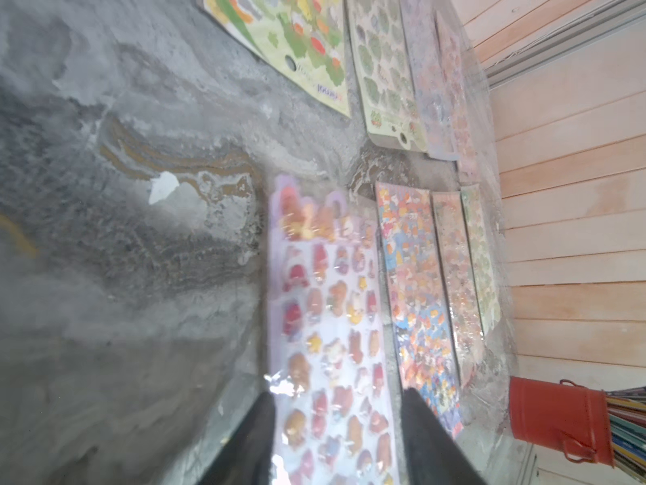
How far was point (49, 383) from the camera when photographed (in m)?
0.073

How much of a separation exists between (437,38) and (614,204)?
452 mm

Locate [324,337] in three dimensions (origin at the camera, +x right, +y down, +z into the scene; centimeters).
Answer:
(0.1, 4.7, 14.2)

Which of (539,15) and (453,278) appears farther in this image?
(539,15)

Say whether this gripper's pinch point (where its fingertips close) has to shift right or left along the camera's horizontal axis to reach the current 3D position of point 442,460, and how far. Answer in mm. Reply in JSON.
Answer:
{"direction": "right", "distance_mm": 22}

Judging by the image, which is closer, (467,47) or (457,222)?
(457,222)

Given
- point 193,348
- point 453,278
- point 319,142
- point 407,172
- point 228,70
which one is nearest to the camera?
point 193,348

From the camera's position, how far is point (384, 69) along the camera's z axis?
8.57 inches

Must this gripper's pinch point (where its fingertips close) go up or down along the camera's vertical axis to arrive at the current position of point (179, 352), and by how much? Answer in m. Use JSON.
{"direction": "up", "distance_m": 0.018}

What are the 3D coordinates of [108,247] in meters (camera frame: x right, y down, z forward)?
(-0.063, 0.001, 0.085)

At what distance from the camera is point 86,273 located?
0.264 feet

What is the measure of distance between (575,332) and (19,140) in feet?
2.447

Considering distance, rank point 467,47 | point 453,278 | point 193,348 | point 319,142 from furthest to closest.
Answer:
point 467,47 → point 453,278 → point 319,142 → point 193,348

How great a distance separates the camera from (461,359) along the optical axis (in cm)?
27.7

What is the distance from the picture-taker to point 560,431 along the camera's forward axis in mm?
349

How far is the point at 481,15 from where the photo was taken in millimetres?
461

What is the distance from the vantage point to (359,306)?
0.542 feet

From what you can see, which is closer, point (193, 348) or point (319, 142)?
point (193, 348)

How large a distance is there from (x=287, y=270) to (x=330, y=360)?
52 millimetres

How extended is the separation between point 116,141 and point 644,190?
720 mm

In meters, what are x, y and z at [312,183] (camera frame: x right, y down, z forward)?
(-0.005, -0.030, 0.149)

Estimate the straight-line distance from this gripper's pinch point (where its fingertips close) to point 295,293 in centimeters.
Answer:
5.1

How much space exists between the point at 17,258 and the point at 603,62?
0.776 m

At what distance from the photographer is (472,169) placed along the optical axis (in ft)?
1.249

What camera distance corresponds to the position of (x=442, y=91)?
0.321 metres

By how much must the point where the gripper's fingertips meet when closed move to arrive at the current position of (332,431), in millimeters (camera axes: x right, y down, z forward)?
(0, 39, 45)
